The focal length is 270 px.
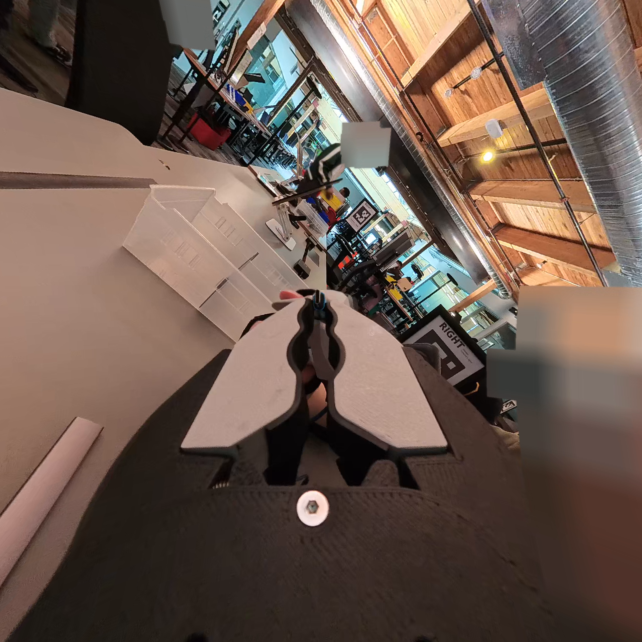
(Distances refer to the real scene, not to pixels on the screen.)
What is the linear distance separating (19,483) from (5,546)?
0.113ft

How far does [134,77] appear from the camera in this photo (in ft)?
2.54

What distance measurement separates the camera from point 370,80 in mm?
4695

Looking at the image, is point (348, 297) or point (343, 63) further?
point (343, 63)

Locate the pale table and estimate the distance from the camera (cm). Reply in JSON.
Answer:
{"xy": [70, 312], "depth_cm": 26.8}

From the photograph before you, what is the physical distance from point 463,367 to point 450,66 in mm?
5303

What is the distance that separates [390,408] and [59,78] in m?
3.27

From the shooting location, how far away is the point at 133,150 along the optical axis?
59.5 cm

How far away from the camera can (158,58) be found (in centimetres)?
83.7

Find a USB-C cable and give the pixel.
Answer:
[319,310]

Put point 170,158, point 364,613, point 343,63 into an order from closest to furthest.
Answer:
point 364,613
point 170,158
point 343,63

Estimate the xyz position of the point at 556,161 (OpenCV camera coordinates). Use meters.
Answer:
(3.071, -2.088, 3.516)

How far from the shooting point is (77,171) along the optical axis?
0.41 meters

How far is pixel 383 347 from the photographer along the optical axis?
0.10 meters

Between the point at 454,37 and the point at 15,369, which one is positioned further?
the point at 454,37

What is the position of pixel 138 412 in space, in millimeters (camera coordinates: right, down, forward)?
(-175, 88, 259)

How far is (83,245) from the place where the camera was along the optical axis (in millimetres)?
330

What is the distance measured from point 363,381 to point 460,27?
5.19m

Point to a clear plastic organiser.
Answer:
[195,250]

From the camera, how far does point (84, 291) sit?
0.29 m
